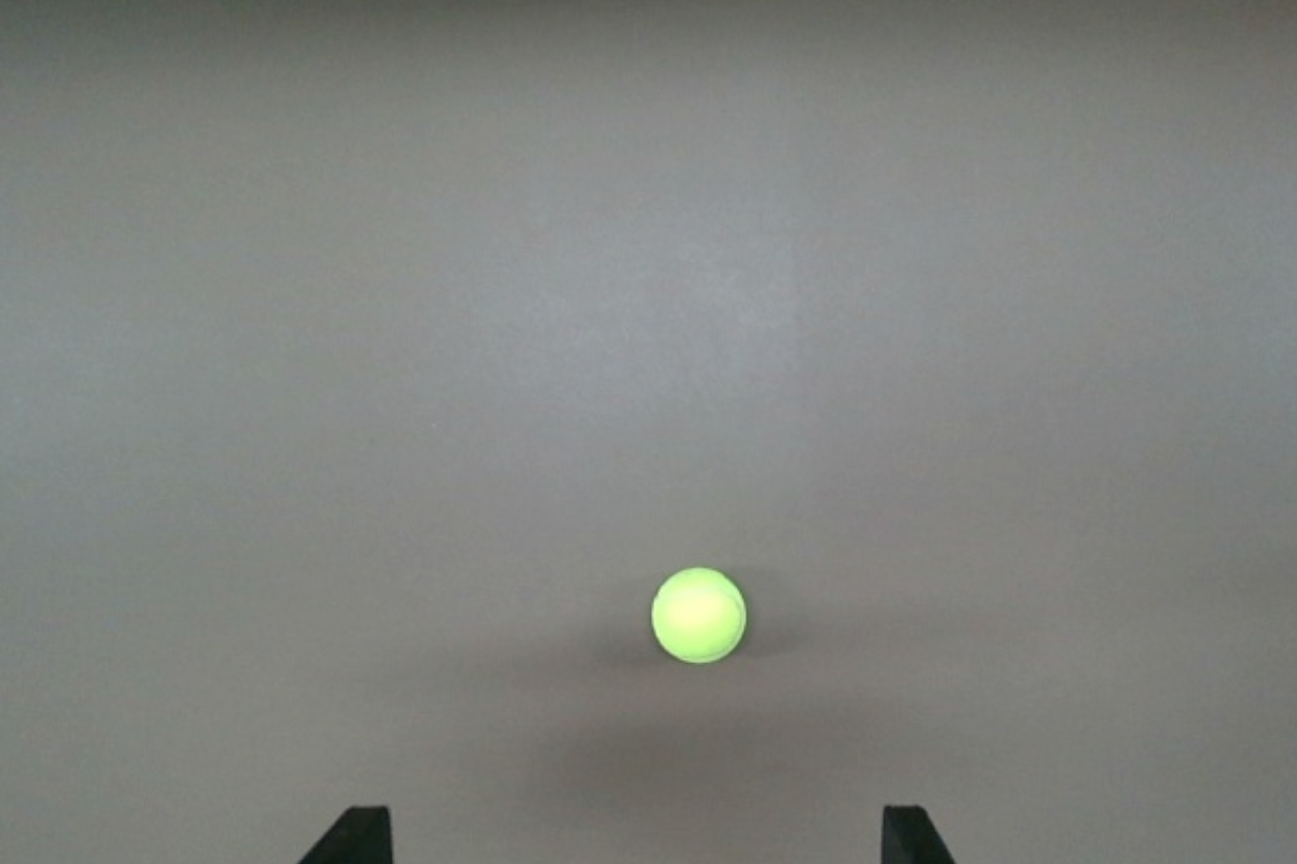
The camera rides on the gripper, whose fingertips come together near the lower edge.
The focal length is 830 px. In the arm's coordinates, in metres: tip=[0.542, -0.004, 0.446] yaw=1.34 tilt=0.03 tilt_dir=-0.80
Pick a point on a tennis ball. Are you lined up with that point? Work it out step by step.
Tennis ball: at (699, 618)
Where the gripper would land: (687, 530)
Offset right in the image ≈ 0.008 m
Offset up in the image ≈ -0.053 m
Image right, in the arm's axes = (cos(yaw), sin(yaw)) = (cos(1.34), sin(1.34)) = (0.229, 0.973)
Image up, in the arm's axes = (-sin(yaw), cos(yaw)) = (-0.973, 0.229)
Move = offset right × image right + offset up × image up = 0.008 × (0.229, 0.973) + (-0.053) × (-0.973, 0.229) = (0.053, -0.004) m
New position = tip + move = (0.542, -0.004) + (0.053, -0.004) = (0.595, -0.008) m
Distance to move = √(0.053² + (-0.004)²) = 0.053 m
Lined up (within 0.02 m)? 0.053 ≥ 0.02, so no
